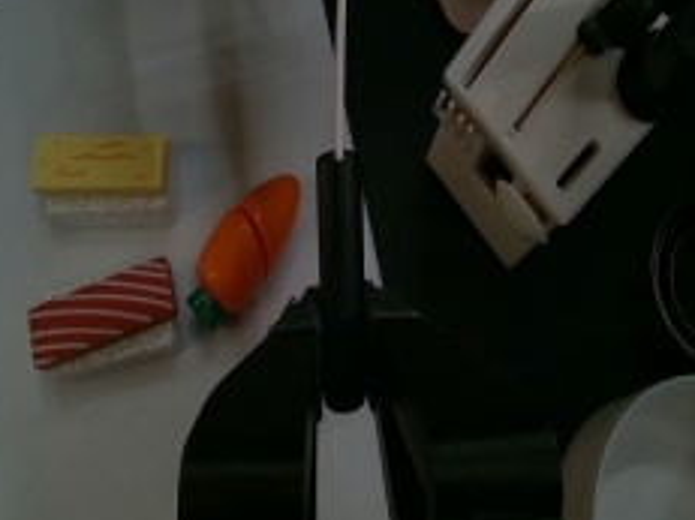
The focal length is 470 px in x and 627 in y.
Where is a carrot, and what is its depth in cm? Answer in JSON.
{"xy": [245, 241], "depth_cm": 27.1}
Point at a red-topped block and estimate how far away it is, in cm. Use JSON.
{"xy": [100, 314], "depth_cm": 26.4}
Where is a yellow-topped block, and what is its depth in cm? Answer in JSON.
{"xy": [100, 169], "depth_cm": 28.4}
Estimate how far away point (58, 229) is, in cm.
30.7
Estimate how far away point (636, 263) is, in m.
0.301
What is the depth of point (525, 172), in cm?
20.2
